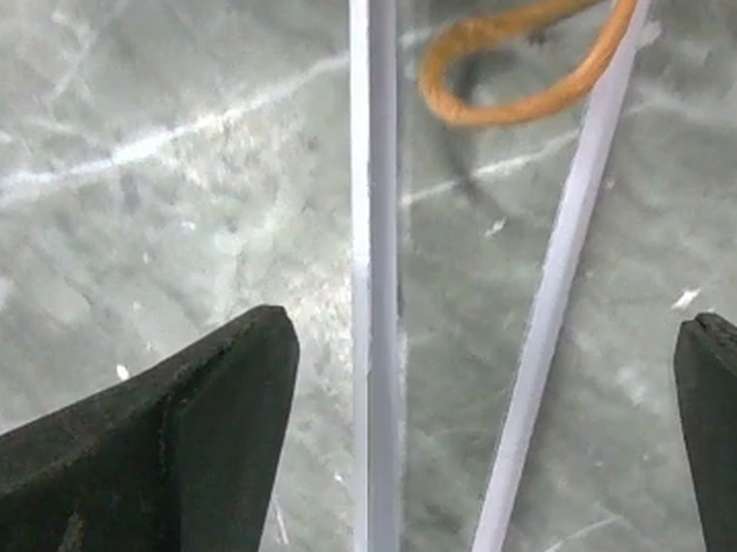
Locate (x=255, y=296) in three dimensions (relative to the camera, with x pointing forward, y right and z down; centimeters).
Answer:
(19.2, -2.2, 0.4)

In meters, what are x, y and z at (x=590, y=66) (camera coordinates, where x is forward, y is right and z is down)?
(0.160, 0.041, -0.039)

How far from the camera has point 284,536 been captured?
197mm

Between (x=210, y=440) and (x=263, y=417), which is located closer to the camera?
(x=210, y=440)

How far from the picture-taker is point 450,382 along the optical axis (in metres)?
0.179

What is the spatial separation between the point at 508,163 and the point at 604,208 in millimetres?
20

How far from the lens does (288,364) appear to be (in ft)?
0.499

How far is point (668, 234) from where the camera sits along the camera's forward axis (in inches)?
6.26

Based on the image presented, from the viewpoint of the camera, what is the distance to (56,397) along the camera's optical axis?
21.2cm

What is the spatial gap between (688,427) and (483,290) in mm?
54

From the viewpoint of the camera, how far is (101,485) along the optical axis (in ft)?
0.290

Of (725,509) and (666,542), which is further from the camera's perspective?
(666,542)

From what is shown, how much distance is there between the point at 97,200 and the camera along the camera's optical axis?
0.202 metres

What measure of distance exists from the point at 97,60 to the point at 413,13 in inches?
2.77

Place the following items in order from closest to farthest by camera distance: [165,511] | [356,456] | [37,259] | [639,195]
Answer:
[165,511]
[639,195]
[356,456]
[37,259]

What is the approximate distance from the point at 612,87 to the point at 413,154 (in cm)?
4.1

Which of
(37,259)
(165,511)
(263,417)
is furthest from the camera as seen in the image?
(37,259)

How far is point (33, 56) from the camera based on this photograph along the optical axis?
20.2 centimetres

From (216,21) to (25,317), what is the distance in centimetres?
7.9

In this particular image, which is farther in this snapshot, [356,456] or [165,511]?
[356,456]

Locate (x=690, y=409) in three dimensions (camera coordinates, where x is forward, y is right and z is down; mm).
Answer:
(130, 49, 20)

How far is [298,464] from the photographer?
193mm
